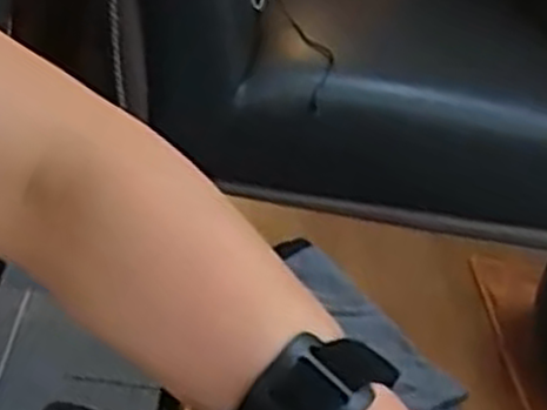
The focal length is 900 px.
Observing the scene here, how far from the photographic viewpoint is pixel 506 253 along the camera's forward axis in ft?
2.27

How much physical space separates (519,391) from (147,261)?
33.3 centimetres

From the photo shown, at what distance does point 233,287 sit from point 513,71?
4.354 ft

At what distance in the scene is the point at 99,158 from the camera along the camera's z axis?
342 mm

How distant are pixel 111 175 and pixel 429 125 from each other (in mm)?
1049

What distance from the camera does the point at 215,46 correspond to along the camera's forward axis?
127.8 cm

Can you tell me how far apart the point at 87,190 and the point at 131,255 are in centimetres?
3.0

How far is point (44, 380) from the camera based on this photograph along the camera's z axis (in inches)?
48.33

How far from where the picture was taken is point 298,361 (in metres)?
0.33

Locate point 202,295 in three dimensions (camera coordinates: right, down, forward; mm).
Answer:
(-27, 34, 343)

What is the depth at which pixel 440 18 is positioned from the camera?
1.62m

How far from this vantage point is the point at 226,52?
1.28m

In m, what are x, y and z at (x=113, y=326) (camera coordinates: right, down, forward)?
(-0.063, 0.047, 0.354)

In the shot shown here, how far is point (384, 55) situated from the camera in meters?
1.60

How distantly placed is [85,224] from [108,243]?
1.2 cm

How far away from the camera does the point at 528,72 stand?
5.132ft

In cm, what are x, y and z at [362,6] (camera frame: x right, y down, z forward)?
(16.2, -36.2, 161.4)

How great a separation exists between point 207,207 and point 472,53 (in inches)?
52.18
